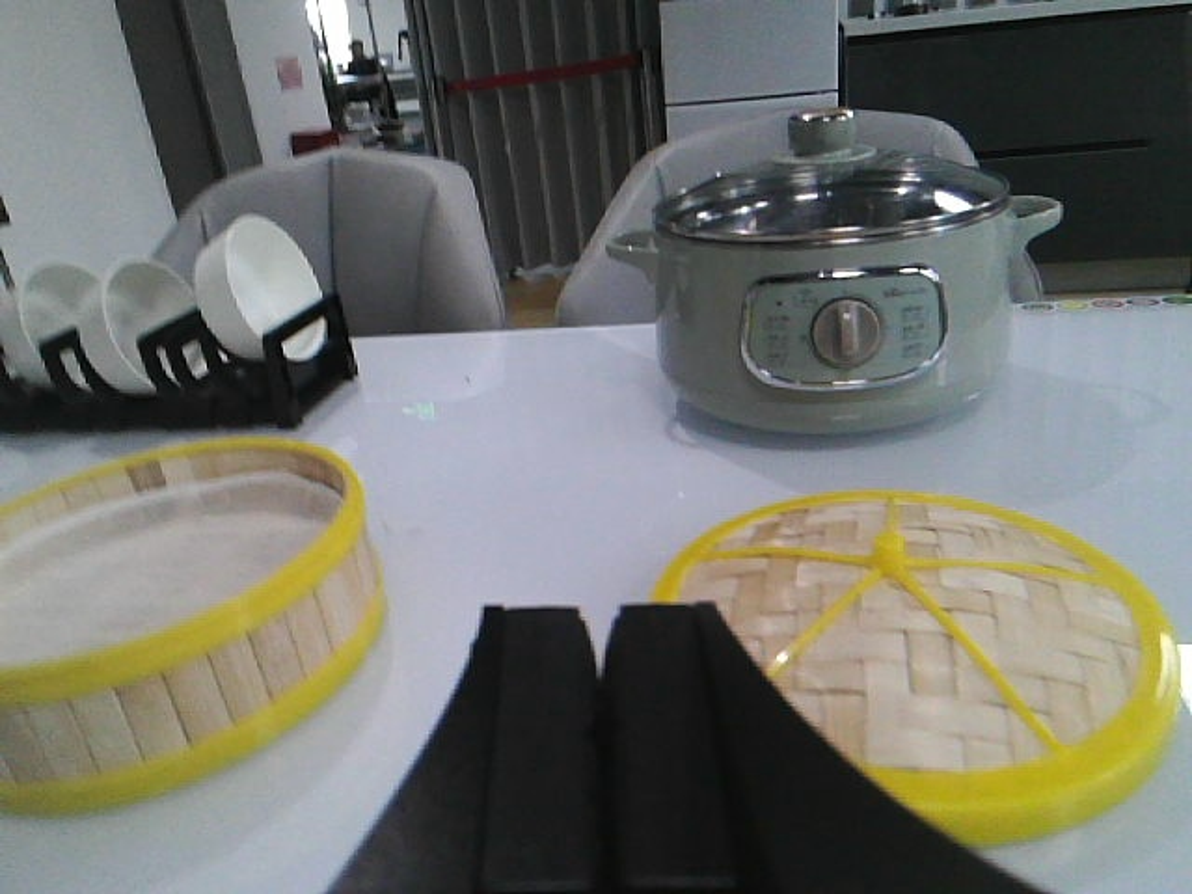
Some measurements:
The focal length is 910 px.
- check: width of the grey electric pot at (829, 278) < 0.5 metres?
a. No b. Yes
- b
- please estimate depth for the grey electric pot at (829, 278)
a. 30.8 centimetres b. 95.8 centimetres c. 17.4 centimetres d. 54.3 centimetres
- d
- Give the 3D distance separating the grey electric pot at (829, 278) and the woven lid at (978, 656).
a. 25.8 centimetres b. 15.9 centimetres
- a
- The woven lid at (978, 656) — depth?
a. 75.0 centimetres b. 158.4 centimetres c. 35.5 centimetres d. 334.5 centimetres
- c
